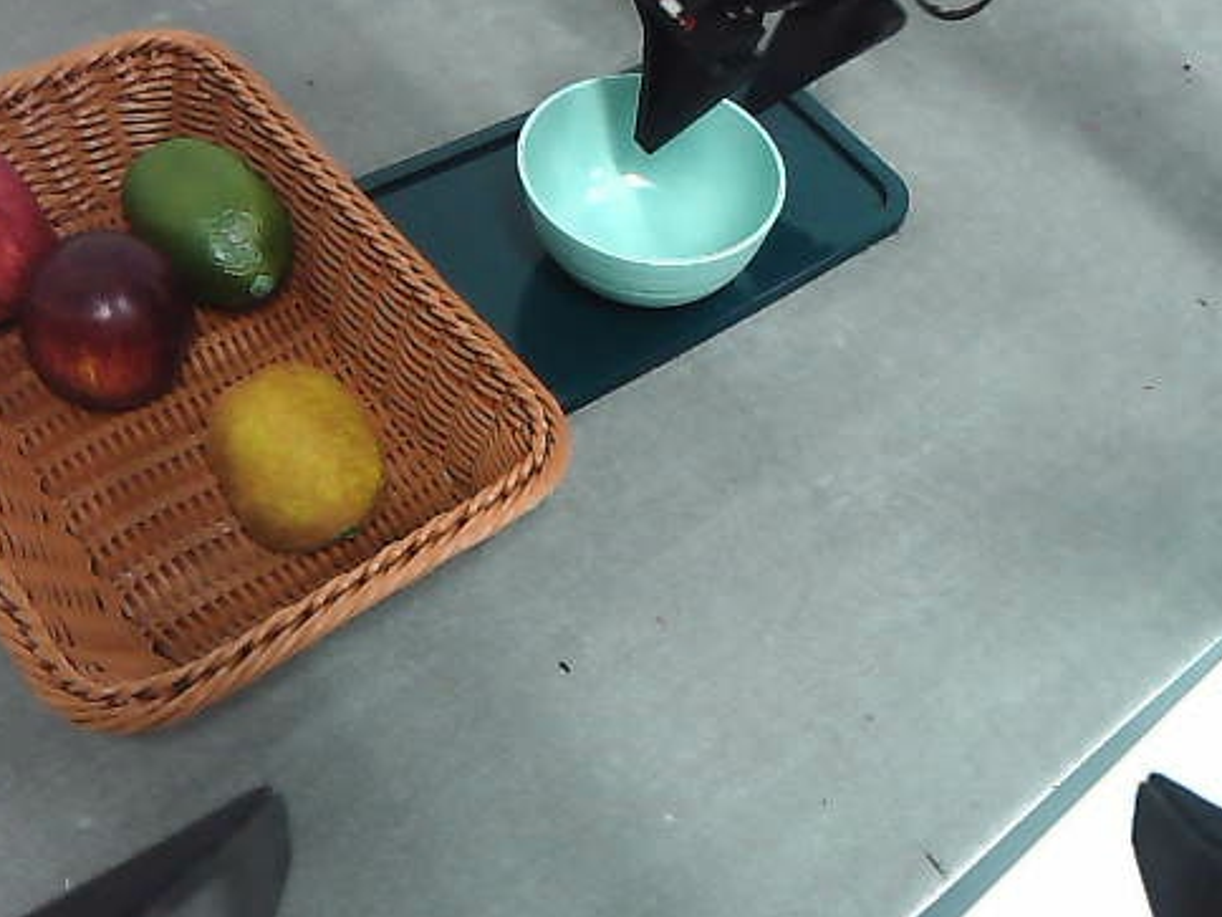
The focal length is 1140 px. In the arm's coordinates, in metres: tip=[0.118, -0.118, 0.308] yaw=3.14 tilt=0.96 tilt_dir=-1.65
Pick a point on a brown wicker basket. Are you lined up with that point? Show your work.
Brown wicker basket: at (145, 612)
Spot straight below the gripper: below the image
Error right in the image ≈ -0.182 m
Error up in the image ≈ 0.171 m
Image right, in the arm's axes = (cos(yaw), sin(yaw)) = (cos(3.14), sin(3.14)) = (-1.000, 0.002)
Image up, in the arm's axes = (-sin(yaw), cos(yaw)) = (-0.002, -1.000)
Move = error right × image right + error up × image up = -0.182 × (-1.000, 0.002) + 0.171 × (-0.002, -1.000) = (0.182, -0.171) m
Goal = tip + move = (0.118, -0.118) + (0.182, -0.171) = (0.300, -0.289) m
Distance to move = √(0.182² + (-0.171)²) = 0.250 m
Lined up (within 0.02 m)? 0.250 ≥ 0.02, so no
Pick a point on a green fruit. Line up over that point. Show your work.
Green fruit: at (213, 215)
Spot straight below the gripper: below the image
Error right in the image ≈ -0.179 m
Error up in the image ≈ 0.318 m
Image right, in the arm's axes = (cos(yaw), sin(yaw)) = (cos(3.14), sin(3.14)) = (-1.000, 0.002)
Image up, in the arm's axes = (-sin(yaw), cos(yaw)) = (-0.002, -1.000)
Move = error right × image right + error up × image up = -0.179 × (-1.000, 0.002) + 0.318 × (-0.002, -1.000) = (0.178, -0.318) m
Goal = tip + move = (0.118, -0.118) + (0.178, -0.318) = (0.296, -0.436) m
Distance to move = √(0.178² + (-0.318)²) = 0.364 m
Lined up before moving (within 0.02 m)? 0.364 ≥ 0.02, so no
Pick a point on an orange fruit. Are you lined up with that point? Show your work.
Orange fruit: at (291, 453)
Spot straight below the gripper: below the image
Error right in the image ≈ -0.129 m
Error up in the image ≈ 0.212 m
Image right, in the arm's axes = (cos(yaw), sin(yaw)) = (cos(3.14), sin(3.14)) = (-1.000, 0.002)
Image up, in the arm's axes = (-sin(yaw), cos(yaw)) = (-0.002, -1.000)
Move = error right × image right + error up × image up = -0.129 × (-1.000, 0.002) + 0.212 × (-0.002, -1.000) = (0.129, -0.212) m
Goal = tip + move = (0.118, -0.118) + (0.129, -0.212) = (0.247, -0.330) m
Distance to move = √(0.129² + (-0.212)²) = 0.248 m
Lined up (within 0.02 m)? 0.248 ≥ 0.02, so no
